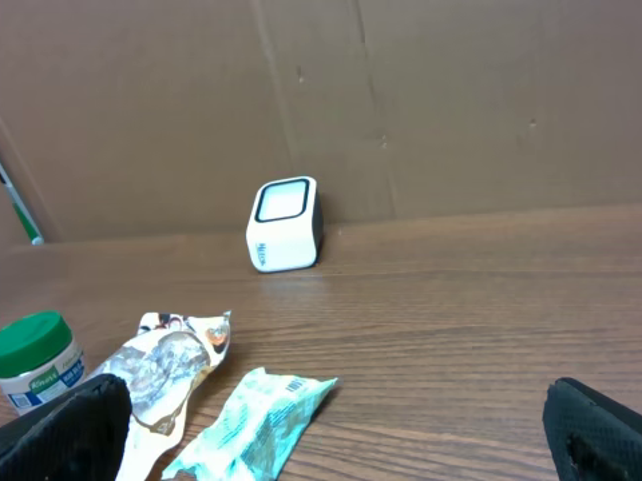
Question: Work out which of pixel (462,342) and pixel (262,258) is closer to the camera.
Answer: Pixel (462,342).

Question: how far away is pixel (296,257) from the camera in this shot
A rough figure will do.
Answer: 0.57 meters.

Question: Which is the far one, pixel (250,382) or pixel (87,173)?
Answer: Pixel (87,173).

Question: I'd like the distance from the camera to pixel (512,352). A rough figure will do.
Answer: 0.35 meters.

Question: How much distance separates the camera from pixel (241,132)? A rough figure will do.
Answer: 0.69 meters.

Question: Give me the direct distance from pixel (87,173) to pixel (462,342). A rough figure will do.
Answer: 0.79 meters.

